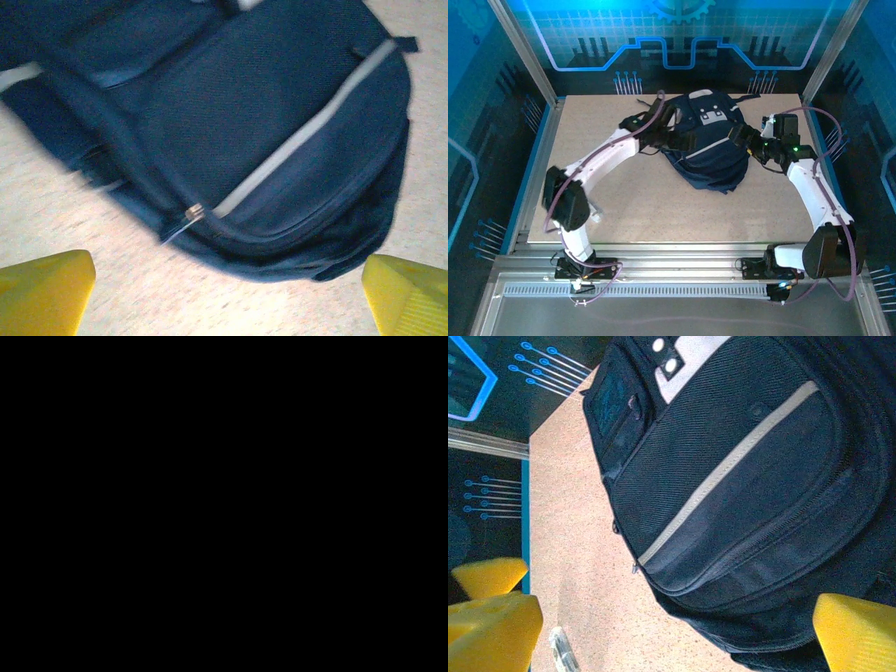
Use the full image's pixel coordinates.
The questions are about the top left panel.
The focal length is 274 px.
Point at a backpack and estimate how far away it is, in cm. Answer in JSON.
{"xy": [280, 126], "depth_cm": 22.0}
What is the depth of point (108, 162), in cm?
20.9
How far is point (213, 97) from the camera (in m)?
0.20
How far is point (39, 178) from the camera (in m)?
0.24
